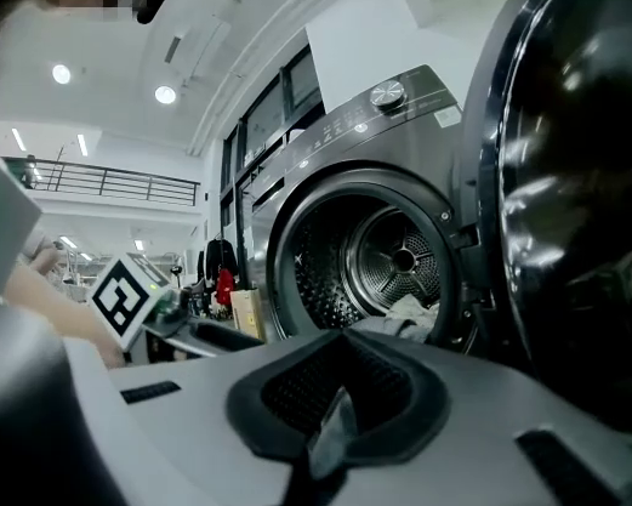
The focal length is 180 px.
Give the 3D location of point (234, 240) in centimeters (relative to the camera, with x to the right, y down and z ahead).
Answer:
(-161.4, -22.5, 352.6)

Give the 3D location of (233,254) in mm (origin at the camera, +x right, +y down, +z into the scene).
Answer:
(-1552, 35, 3350)

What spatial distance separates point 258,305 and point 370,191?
115.5 centimetres

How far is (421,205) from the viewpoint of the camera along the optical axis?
0.239 m

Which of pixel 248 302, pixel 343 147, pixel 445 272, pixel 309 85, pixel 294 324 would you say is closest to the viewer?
pixel 445 272

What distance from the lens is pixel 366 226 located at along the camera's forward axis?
79.0cm

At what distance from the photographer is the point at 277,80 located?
293.2 centimetres

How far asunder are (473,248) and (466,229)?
2.5 centimetres

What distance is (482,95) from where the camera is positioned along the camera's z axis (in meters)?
0.092

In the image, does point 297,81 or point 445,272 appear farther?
point 297,81

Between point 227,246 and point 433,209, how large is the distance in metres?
3.543

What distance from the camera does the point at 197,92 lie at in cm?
315.7

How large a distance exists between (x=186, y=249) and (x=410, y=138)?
19.252 ft

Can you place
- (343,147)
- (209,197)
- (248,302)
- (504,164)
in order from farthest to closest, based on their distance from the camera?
(209,197)
(248,302)
(343,147)
(504,164)

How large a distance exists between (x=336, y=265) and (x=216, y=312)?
2.932 meters

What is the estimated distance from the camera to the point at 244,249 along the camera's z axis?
3.360m

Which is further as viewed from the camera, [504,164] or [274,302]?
[274,302]

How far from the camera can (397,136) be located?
0.801 feet

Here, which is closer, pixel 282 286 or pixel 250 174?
pixel 282 286

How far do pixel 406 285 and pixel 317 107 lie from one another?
2400 mm

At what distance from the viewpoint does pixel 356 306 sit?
2.493 ft

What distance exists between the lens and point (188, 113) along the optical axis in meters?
3.633

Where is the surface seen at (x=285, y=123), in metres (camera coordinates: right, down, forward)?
(-0.505, -1.927, 2.370)
